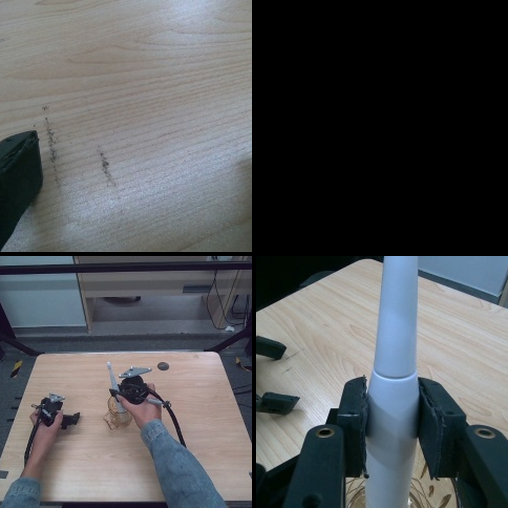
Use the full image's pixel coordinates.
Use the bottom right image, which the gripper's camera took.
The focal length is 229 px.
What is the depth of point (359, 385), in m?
0.096
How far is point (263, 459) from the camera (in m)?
0.225
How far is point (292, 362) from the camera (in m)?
0.309
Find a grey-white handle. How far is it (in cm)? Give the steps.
Location: (396, 350)
Edges: (370, 381), (418, 383)
Size in pixels = √((418 − 370)² + (383 − 381)²) = 48 px
Actual size ≈ 1.8 cm
Depth = focal length × actual size / size in pixels = 229 × 1.8 / 48 = 8.6 cm
